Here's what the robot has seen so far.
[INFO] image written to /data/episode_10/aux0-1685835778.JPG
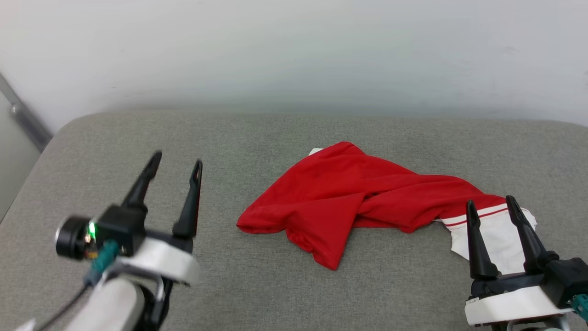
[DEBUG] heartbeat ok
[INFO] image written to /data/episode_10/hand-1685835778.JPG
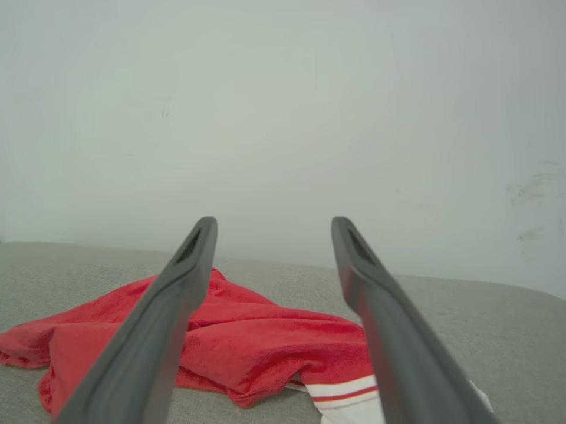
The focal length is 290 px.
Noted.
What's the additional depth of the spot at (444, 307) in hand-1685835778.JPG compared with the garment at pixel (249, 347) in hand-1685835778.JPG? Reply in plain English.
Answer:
I'd say 13.9cm.
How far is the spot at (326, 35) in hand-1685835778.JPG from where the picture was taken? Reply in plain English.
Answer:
51.8cm from the camera.
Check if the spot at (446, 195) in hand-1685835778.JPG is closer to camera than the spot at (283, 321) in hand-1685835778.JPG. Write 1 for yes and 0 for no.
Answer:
0
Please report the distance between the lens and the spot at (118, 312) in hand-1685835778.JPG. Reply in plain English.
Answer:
The camera is 33.4cm from the spot at (118, 312) in hand-1685835778.JPG.
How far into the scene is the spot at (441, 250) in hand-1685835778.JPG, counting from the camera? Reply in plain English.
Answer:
That's 61.3cm.
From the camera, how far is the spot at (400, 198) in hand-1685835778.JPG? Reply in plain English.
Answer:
Roughly 59.2cm from the viewpoint.
